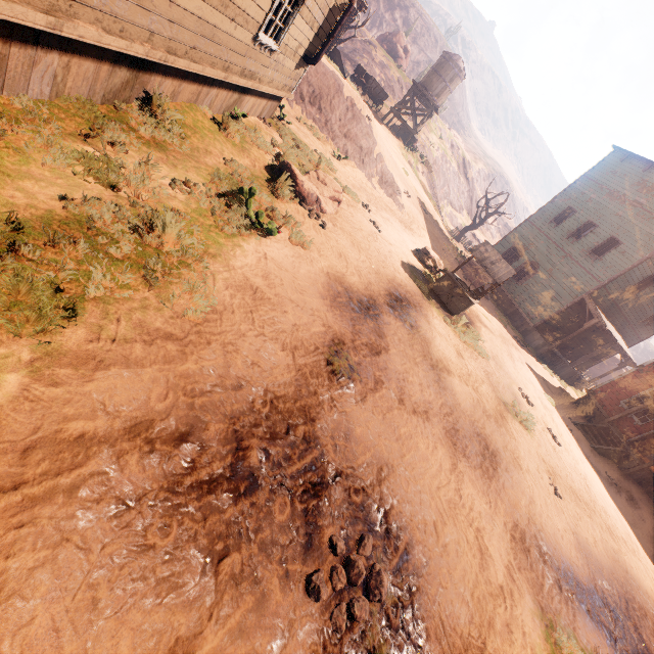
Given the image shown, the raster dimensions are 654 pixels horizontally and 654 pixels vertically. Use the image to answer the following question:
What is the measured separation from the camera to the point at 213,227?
4.76 metres

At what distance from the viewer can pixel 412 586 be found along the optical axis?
10.7ft

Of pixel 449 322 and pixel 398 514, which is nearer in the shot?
pixel 398 514

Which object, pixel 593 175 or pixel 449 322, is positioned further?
pixel 593 175

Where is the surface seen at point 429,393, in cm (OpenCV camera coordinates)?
(198, 129, 631)

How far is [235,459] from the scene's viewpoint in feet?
9.28

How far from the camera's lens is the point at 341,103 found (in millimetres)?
16234

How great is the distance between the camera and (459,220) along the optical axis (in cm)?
4178

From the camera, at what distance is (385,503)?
372 cm

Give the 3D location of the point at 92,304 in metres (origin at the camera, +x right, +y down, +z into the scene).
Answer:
(-2.02, -0.20, 2.81)

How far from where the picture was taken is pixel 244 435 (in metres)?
3.03

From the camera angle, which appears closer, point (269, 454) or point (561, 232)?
point (269, 454)

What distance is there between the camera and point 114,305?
293 cm

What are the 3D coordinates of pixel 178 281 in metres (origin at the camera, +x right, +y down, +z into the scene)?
(-1.66, -0.51, 3.64)

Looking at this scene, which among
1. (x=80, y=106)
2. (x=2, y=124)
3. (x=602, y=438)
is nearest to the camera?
(x=2, y=124)

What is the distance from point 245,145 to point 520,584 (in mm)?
9727

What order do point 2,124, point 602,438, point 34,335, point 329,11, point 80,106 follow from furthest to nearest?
point 602,438
point 329,11
point 80,106
point 2,124
point 34,335

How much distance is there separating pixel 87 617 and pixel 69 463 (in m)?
0.83

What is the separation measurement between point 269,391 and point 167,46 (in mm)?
5349

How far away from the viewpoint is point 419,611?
3.13 metres

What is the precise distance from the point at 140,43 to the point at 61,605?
5967 millimetres

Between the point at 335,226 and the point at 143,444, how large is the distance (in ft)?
24.6

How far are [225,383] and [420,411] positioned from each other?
3.64m
